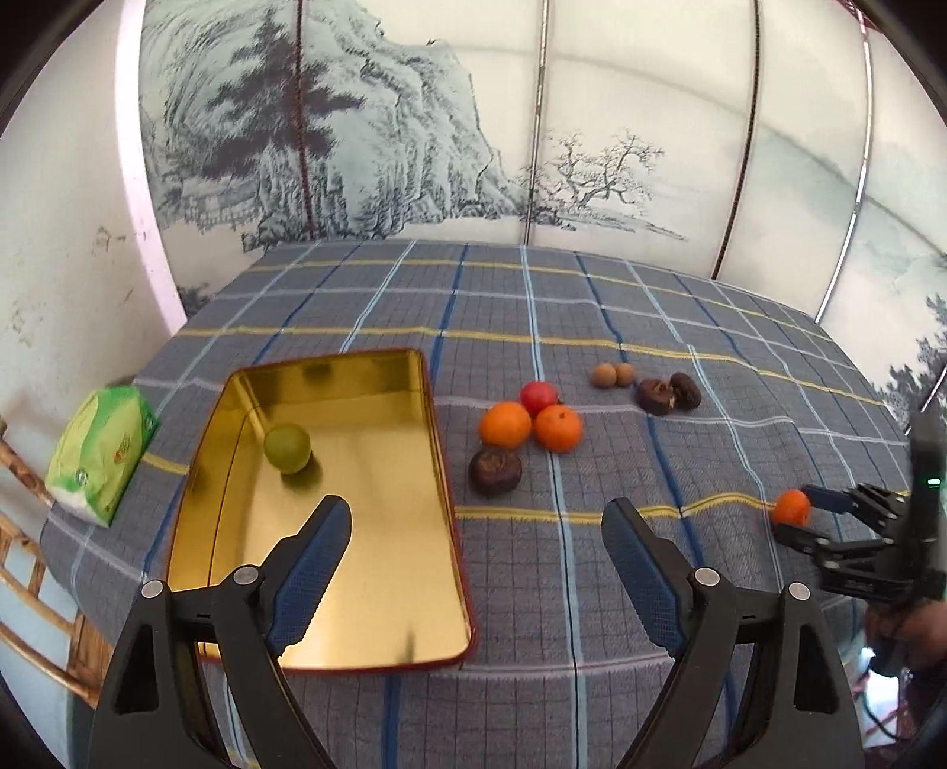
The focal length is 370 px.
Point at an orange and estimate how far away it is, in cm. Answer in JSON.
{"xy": [504, 425], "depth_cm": 27.0}
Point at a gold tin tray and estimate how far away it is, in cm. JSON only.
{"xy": [392, 607], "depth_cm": 19.2}
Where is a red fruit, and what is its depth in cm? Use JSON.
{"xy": [537, 396], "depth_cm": 30.0}
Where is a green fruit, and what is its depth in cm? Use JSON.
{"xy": [287, 447], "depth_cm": 24.0}
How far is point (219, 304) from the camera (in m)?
0.47
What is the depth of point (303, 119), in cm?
53.1
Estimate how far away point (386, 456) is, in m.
0.28
